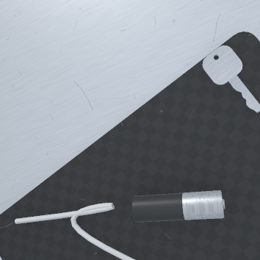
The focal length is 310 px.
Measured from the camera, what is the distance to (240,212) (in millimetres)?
241

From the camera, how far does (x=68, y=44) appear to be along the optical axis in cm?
28.1

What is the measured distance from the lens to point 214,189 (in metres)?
0.246

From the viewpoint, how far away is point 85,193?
276 millimetres

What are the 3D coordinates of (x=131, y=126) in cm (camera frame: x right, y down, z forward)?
(0.2, -0.3, 26.4)

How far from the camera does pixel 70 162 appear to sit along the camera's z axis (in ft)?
0.915

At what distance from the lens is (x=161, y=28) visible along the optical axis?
0.258 meters

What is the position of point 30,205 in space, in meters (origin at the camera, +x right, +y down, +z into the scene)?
(-0.092, 0.070, 0.290)

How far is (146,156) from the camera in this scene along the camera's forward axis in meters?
0.261

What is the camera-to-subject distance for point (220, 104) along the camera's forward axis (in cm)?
24.4

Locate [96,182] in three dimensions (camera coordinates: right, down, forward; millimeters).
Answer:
(-29, 46, 273)

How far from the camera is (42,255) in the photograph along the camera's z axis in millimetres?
288
